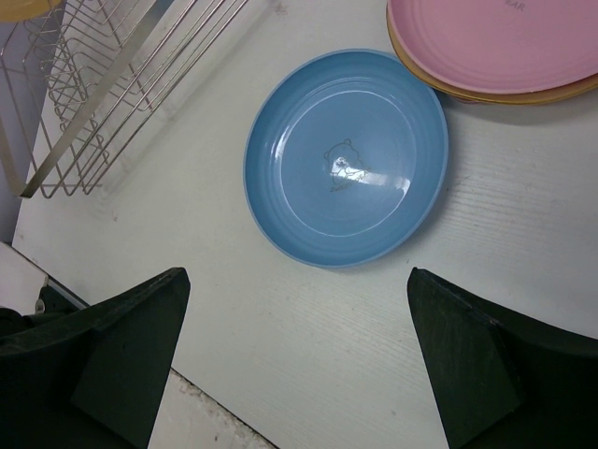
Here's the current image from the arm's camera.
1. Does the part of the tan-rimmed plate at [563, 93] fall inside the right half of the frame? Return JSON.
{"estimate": "yes"}
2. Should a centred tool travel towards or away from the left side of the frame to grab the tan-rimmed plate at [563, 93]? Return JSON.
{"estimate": "away from"}
